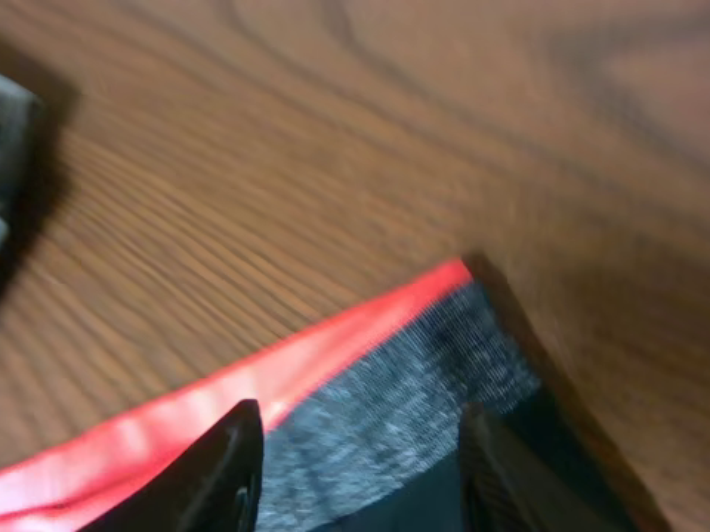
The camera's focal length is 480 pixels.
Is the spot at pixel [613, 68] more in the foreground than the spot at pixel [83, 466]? Yes
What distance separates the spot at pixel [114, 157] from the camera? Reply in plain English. It's roughly 24.9cm from the lens.
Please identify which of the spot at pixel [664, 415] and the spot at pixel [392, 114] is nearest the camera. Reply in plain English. Pretty sure it's the spot at pixel [664, 415].
